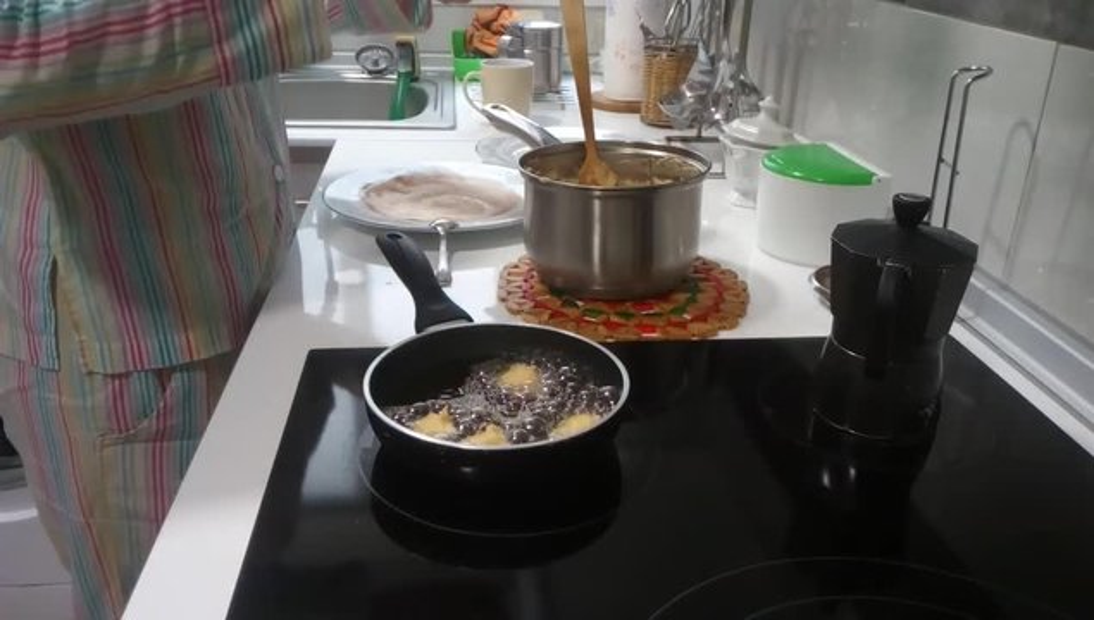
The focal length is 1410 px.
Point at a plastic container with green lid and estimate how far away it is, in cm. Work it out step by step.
Pixel: (814, 198)
Edges: (757, 233), (876, 166)
Apparent size = sqrt((876 - 757)^2 + (233 - 166)^2) = 137 px
Physical size: about 14.8 cm
Depth = focal length * physical size / apparent size = 1410 * 14.8 / 137 = 152.3 cm
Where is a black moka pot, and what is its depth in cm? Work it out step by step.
Pixel: (889, 322)
Edges: (867, 438), (915, 195)
Apparent size = sqrt((915 - 867)^2 + (438 - 195)^2) = 248 px
Physical size: about 21.0 cm
Depth = focal length * physical size / apparent size = 1410 * 21.0 / 248 = 119.4 cm
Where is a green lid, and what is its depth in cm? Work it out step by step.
Pixel: (817, 166)
Edges: (764, 157), (876, 176)
Apparent size = sqrt((876 - 764)^2 + (176 - 157)^2) = 114 px
Physical size: about 12.4 cm
Depth = focal length * physical size / apparent size = 1410 * 12.4 / 114 = 153.4 cm
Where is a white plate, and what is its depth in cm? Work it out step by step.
Pixel: (367, 216)
Edges: (323, 197), (522, 193)
Apparent size = sqrt((522 - 323)^2 + (197 - 193)^2) = 199 px
Physical size: about 24.0 cm
Depth = focal length * physical size / apparent size = 1410 * 24.0 / 199 = 170.1 cm
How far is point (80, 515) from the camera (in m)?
1.558
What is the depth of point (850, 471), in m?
1.183
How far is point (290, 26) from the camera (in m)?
1.293
